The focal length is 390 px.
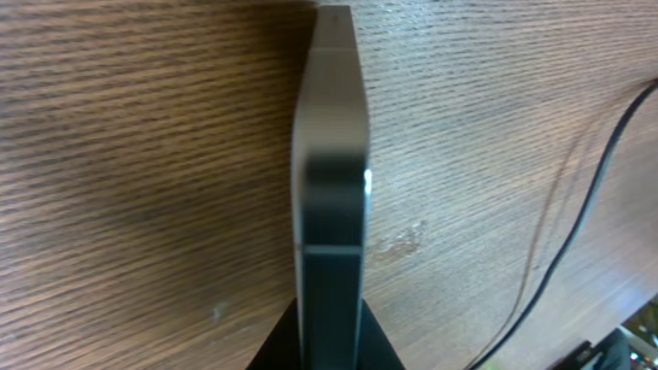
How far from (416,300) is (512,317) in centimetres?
14.3

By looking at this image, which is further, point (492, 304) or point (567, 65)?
point (492, 304)

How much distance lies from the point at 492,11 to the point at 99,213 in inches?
5.01

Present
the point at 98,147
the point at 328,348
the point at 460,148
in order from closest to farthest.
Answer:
1. the point at 328,348
2. the point at 98,147
3. the point at 460,148

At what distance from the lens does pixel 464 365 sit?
0.287 m

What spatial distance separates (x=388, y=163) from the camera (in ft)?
0.437

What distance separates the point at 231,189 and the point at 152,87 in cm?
3.4

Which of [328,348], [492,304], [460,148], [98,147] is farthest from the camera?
[492,304]

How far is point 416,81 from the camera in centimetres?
12.1

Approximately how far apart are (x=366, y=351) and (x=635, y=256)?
19.10 inches

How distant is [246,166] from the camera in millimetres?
104

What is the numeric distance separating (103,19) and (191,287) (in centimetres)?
7.4

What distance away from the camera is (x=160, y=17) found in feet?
0.250

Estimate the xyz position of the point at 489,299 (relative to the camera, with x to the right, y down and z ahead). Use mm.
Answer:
(102, 72, 247)

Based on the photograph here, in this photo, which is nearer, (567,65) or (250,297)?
(250,297)

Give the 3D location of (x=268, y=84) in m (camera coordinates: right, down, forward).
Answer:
(-0.015, -0.024, 0.095)

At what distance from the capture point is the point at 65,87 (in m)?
0.074

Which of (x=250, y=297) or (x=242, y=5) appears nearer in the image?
(x=242, y=5)

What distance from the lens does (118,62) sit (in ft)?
0.250

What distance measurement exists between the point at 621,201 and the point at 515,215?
155mm

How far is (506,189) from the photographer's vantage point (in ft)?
0.615

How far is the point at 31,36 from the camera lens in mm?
68

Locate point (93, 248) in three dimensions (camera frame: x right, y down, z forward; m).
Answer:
(-0.056, 0.015, 0.093)
